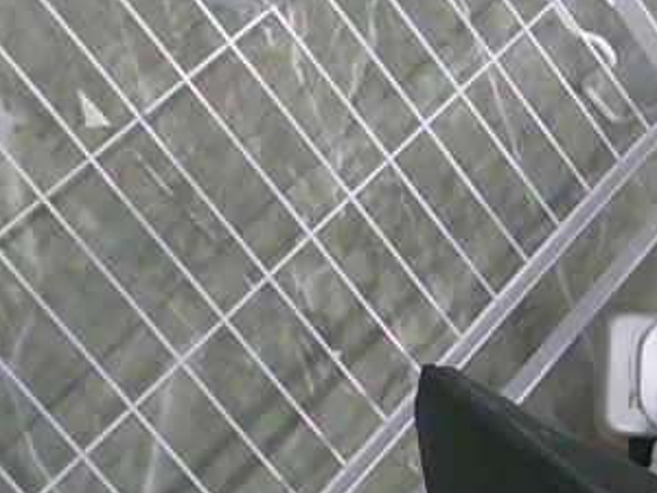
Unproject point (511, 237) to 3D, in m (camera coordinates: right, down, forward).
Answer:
(0.094, -0.004, 0.470)

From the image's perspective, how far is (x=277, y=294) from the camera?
16.15 inches

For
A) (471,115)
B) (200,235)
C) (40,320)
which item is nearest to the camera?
(40,320)

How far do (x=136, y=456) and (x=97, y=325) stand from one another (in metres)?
0.061

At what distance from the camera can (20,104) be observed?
367 millimetres

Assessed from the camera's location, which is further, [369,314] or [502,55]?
[502,55]

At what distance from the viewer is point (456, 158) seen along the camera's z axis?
46.3 cm

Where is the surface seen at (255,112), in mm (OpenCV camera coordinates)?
(-36, -64, 416)

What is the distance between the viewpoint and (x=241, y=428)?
395 mm

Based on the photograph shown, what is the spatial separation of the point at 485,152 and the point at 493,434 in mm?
370

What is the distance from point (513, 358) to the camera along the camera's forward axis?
1.523 ft

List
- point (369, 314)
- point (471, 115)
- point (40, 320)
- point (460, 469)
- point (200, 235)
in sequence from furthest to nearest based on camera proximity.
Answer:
point (471, 115) → point (369, 314) → point (200, 235) → point (40, 320) → point (460, 469)

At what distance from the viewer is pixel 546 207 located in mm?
484

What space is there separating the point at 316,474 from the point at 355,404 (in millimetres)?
39

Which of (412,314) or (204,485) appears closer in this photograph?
(204,485)

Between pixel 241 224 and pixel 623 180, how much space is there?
21.1cm

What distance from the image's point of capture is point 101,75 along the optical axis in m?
0.385

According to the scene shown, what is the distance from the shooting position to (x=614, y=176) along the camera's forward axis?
1.641ft

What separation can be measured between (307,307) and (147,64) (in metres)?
0.138

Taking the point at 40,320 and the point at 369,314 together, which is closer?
the point at 40,320

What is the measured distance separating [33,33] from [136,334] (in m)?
0.143

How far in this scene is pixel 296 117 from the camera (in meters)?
0.425

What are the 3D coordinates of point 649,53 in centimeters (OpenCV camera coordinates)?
(17.2, -10.5, 49.9)
